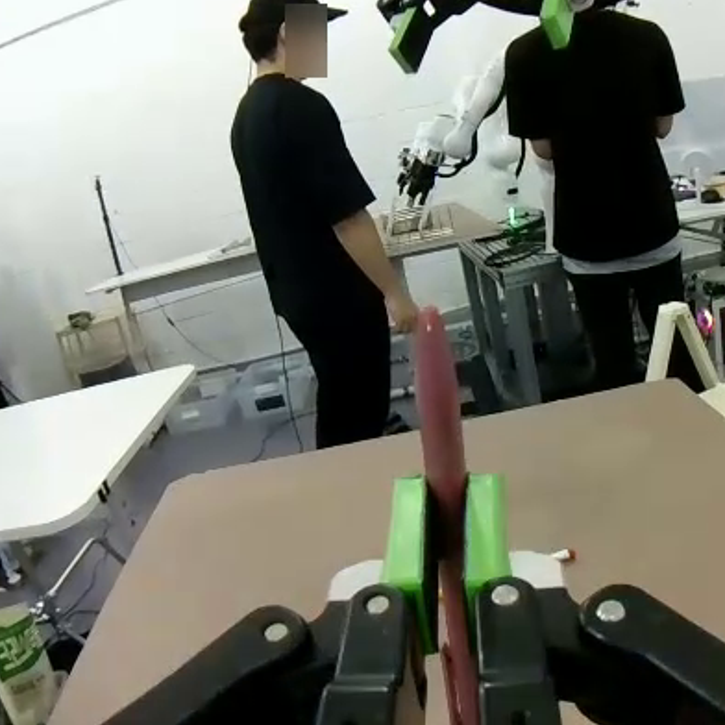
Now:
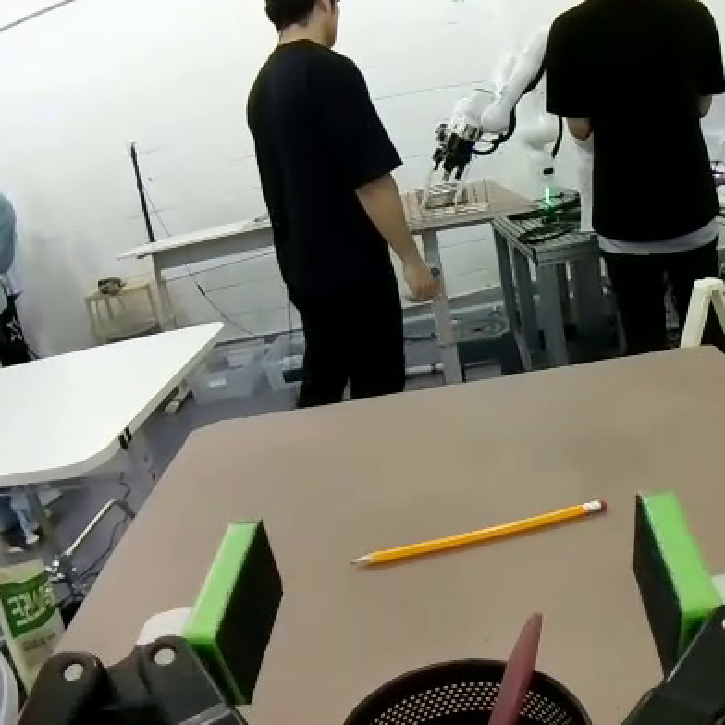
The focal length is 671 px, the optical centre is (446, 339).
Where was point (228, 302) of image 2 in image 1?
[197, 332]
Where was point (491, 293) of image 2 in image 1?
[459, 313]
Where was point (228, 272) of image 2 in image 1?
[197, 303]
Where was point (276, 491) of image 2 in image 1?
[254, 546]
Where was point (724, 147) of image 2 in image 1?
[686, 162]
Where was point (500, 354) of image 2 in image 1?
[471, 377]
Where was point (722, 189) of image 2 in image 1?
[685, 204]
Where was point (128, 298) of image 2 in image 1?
[98, 331]
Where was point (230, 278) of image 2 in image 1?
[199, 308]
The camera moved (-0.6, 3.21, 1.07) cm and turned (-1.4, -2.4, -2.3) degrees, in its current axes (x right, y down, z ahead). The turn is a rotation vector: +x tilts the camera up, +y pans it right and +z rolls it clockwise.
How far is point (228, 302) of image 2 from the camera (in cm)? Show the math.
Same point in image 1: (197, 332)
Lens distortion: too large to triangulate
Estimated depth ≈ 434.2 cm
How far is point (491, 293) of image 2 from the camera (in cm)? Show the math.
Same point in image 1: (459, 313)
Lens distortion: small
Without the rotation = (459, 313) rotated by (1.4, 2.4, 2.3) degrees = (489, 298)
Parallax in y = 298 − 293 = 5 px, too small to triangulate
Estimated depth ≈ 442.9 cm
